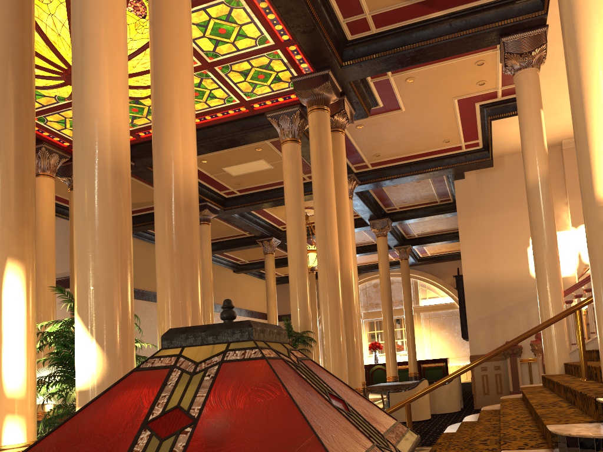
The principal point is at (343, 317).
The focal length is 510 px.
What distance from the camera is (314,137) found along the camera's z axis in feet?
26.4

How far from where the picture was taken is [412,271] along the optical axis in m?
24.5

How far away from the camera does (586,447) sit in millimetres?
2751

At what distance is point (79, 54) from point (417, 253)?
67.3 ft

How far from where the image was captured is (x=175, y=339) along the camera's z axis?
453 mm

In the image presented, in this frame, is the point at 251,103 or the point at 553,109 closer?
the point at 251,103

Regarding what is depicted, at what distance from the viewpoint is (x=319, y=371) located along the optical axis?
1.69 feet

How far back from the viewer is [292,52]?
26.0 feet

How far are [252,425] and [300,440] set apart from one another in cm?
4

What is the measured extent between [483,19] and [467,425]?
5758mm

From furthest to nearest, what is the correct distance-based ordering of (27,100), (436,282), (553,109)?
(436,282), (553,109), (27,100)

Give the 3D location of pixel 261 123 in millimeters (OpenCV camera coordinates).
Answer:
(-1587, -3691, 9743)

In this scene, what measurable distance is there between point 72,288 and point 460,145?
29.3 ft

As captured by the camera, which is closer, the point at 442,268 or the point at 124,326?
the point at 124,326

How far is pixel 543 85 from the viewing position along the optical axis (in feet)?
32.0

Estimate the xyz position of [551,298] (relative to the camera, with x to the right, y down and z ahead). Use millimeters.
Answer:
(2920, -266, 7140)

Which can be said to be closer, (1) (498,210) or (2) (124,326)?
(2) (124,326)

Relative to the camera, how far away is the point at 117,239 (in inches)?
128

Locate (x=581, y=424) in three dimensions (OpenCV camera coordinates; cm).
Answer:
(148, 66, 314)

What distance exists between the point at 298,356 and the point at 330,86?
8.36 meters

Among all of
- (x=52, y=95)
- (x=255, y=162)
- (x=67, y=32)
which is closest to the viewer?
(x=67, y=32)

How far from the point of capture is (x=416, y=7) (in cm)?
719

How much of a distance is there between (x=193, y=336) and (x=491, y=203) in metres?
13.5
